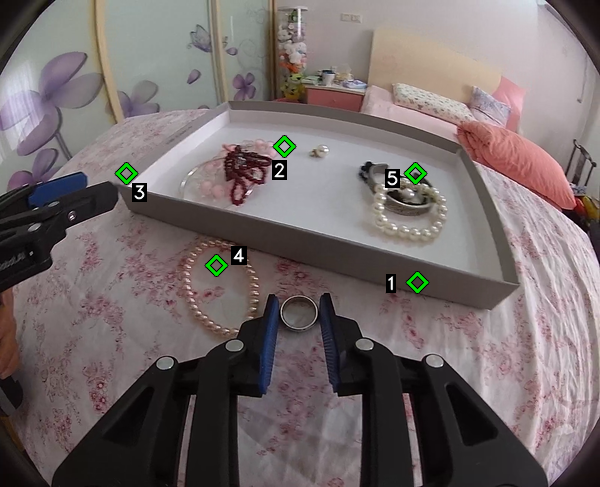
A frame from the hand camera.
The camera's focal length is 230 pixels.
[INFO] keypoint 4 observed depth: 15 cm.
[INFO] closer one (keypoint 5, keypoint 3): Keypoint 3.
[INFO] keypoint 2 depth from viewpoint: 24 cm.
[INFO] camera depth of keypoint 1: 12 cm.
